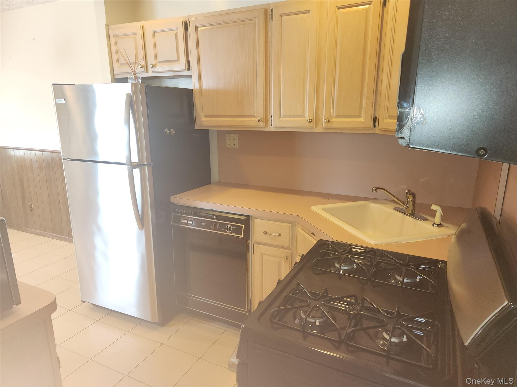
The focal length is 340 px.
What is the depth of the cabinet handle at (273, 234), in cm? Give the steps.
Endpoints: (263, 232), (281, 235)
Actual span: about 11.1 cm
Span in pixels = sqrt((281 - 263)^2 + (235 - 232)^2) = 18 px
Depth = focal length * actual span / span in pixels = 340 * 11.1 / 18 = 209.7 cm
